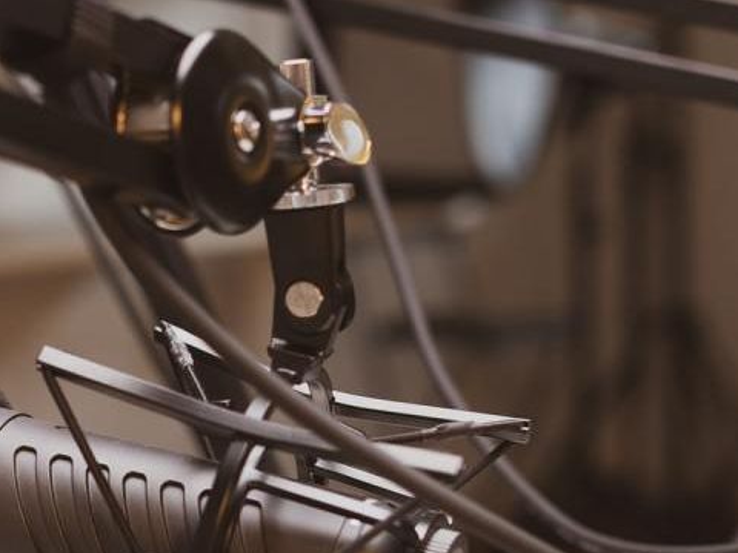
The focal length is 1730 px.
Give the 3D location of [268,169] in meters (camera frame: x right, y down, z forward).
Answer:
(-0.03, -0.03, 0.45)

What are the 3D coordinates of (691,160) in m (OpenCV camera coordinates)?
(0.71, -0.26, 4.12)

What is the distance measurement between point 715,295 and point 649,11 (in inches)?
136

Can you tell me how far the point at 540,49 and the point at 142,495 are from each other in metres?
0.30

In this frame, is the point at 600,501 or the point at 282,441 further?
the point at 600,501

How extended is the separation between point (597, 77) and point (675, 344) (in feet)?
10.9

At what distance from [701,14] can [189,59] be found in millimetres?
384

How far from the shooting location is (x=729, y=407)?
404 cm

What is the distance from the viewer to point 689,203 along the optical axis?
4.11 metres

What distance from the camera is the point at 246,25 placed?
0.60 meters

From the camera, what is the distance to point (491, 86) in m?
2.93

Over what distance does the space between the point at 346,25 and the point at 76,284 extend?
233 cm

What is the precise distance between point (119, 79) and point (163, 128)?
0.02m

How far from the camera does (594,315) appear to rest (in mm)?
4080

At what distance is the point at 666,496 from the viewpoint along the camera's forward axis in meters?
4.05

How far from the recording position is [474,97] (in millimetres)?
2841

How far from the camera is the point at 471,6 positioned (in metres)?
2.73

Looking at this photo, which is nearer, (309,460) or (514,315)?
(309,460)

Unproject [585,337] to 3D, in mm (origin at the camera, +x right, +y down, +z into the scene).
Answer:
(460, 134, 3976)

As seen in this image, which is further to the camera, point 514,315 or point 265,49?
point 514,315

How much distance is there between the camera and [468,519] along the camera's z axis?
0.44 metres
